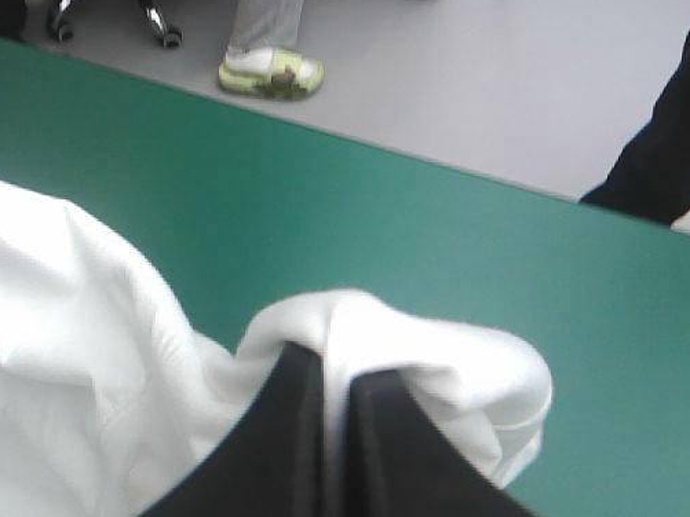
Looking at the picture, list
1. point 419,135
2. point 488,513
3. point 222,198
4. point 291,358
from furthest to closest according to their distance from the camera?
point 419,135
point 222,198
point 291,358
point 488,513

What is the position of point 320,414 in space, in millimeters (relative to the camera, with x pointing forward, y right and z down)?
(96, -3, 21)

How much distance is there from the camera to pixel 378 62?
1636mm

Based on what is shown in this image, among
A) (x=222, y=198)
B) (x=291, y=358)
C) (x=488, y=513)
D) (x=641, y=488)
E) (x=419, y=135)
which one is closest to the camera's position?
(x=488, y=513)

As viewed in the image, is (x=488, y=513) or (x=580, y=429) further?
(x=580, y=429)

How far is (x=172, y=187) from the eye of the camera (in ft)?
1.920

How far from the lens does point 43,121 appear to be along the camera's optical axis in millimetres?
620

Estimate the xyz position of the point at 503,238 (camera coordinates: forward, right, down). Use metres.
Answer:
(0.562, 0.130, -0.017)

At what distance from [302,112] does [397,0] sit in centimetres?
48.0

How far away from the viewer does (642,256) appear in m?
0.554

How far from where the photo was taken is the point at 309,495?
75 mm

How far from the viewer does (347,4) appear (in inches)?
69.18

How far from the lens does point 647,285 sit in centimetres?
53.9

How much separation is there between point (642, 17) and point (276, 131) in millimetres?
1497

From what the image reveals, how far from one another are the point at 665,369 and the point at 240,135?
39.3 cm

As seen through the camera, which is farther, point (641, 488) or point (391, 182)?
point (391, 182)

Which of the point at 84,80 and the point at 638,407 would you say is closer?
the point at 638,407

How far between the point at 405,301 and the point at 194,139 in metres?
0.247

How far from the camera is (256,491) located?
0.243ft

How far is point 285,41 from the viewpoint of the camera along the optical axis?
165.5 cm

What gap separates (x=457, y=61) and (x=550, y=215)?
1.165 m

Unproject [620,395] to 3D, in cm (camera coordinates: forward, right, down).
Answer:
(48.7, 18.9, 9.3)

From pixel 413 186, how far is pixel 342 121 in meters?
0.971
